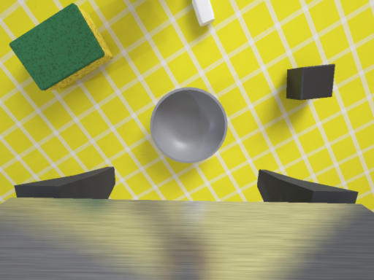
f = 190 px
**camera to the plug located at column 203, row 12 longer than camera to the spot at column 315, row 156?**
no

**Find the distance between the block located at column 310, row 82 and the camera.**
21.6 centimetres

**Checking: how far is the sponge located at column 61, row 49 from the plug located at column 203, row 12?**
15.8 centimetres

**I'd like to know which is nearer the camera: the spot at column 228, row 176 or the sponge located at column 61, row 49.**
the sponge located at column 61, row 49

